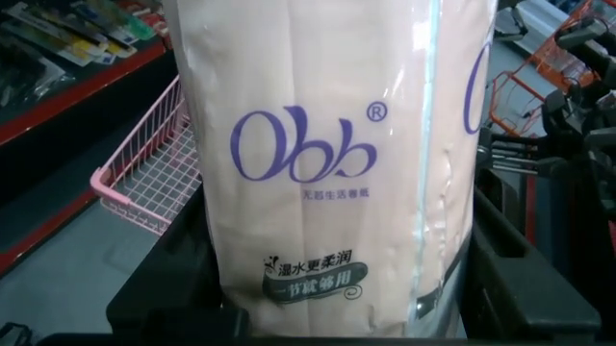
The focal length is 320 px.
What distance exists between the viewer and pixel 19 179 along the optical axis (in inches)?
40.09

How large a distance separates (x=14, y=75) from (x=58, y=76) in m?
0.08

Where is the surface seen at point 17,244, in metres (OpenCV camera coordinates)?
(-0.887, 0.222, 0.980)

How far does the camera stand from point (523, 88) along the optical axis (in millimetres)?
2951

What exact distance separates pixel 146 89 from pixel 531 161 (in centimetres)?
165.5

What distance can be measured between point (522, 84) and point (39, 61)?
11.028 feet

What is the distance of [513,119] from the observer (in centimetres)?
268.4

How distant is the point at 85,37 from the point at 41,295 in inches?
32.20

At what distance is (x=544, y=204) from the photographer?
2024mm

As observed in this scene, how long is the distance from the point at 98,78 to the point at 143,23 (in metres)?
0.26

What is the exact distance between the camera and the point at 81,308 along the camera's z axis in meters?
1.03

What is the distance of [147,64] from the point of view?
1.03 meters

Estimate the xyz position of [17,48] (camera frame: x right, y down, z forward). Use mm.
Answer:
(-733, -320, 810)

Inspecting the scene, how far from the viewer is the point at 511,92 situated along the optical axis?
111.89 inches

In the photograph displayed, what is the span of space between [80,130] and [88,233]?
375mm

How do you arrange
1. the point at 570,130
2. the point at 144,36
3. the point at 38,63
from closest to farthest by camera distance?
the point at 38,63
the point at 144,36
the point at 570,130

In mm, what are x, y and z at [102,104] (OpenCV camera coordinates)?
(-638, -218, 997)

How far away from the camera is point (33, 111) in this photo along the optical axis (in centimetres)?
79.5

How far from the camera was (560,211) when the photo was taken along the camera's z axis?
2045 millimetres

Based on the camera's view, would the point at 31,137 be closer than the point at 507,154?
Yes

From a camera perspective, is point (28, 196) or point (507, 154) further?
point (507, 154)

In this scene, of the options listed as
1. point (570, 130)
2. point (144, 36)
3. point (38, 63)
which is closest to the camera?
point (38, 63)
